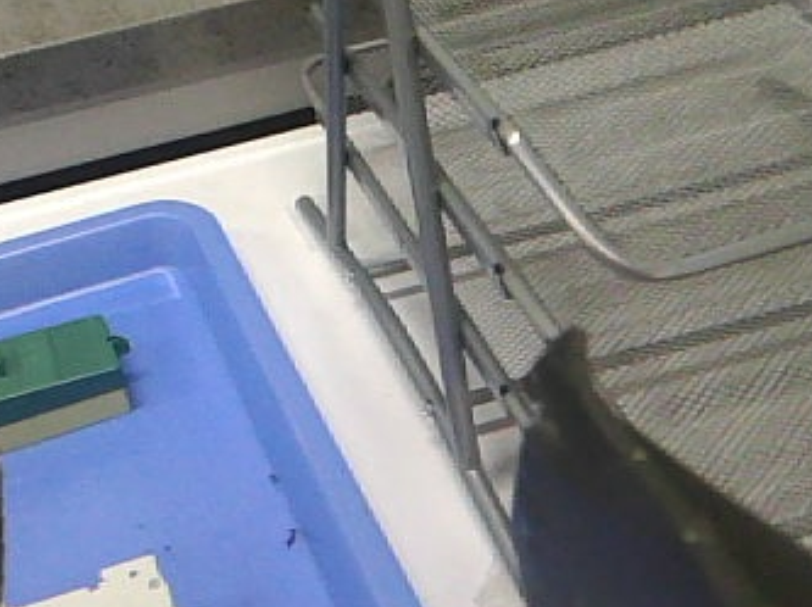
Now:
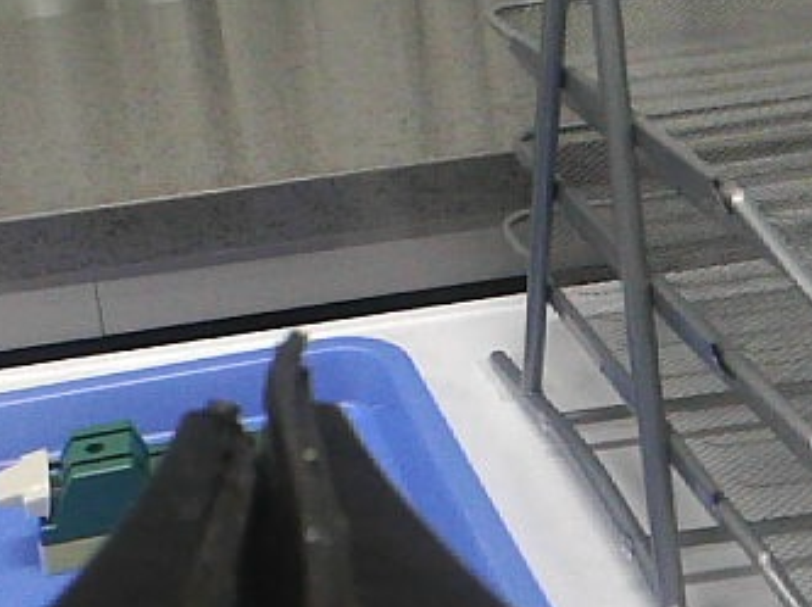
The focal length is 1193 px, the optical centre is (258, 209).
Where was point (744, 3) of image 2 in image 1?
out of view
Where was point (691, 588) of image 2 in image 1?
[484, 440]
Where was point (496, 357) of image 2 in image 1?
[302, 203]
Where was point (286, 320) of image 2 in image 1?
[91, 173]
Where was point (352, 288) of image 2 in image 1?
[156, 133]
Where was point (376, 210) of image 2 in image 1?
[173, 56]
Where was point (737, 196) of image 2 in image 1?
[513, 137]
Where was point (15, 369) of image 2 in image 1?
out of view
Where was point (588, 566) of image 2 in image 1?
[394, 423]
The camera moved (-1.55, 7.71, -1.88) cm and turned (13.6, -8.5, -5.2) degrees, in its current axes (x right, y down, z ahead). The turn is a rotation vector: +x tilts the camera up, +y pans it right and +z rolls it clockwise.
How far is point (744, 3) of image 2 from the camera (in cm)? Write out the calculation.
Same point in image 1: out of view, so can't triangulate
Depth ~ 64.4 cm
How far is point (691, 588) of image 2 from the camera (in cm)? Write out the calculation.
Same point in image 1: (484, 440)
Lens distortion: small
With the camera's turn undone = (484, 440) rotated by (-13.6, 8.5, 5.2) degrees = (663, 803)
Shift in y = 803 - 588 = 215 px
Pixels from centre = 803 - 209 = 594 px
Depth = (focal length * move down - pixels from centre * move ahead) / shift = (1193 * 7.71 - 594 * (-1.88)) / 215 = (9198.03 - (-1116.72)) / 215 = 10314.75 / 215 = 48.0 cm
